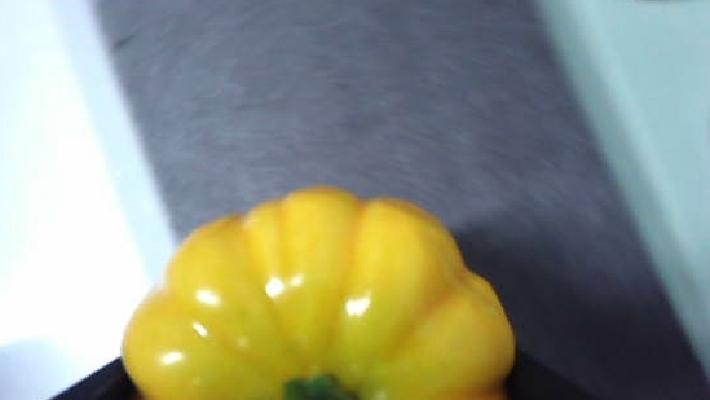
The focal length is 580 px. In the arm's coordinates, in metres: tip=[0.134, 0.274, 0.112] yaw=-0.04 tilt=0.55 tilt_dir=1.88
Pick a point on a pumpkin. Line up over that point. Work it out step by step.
Pumpkin: pixel (318, 374)
Going straight down, the gripper lands at: (321, 370)
Error right in the image ≈ 0.003 m
Error up in the image ≈ 0.001 m
Image right, in the arm's axes = (cos(yaw), sin(yaw)) = (cos(-0.04), sin(-0.04)) = (0.999, -0.040)
Image up, in the arm's axes = (-sin(yaw), cos(yaw)) = (0.040, 0.999)
Move = error right × image right + error up × image up = 0.003 × (0.999, -0.040) + 0.001 × (0.040, 0.999) = (0.003, 0.001) m
Target = tip + move = (0.134, 0.274) + (0.003, 0.001) = (0.137, 0.275) m
Length of the move = √(0.003² + 0.001²) = 0.003 m
Lined up already (within 0.02 m)? 0.003 < 0.02, so yes
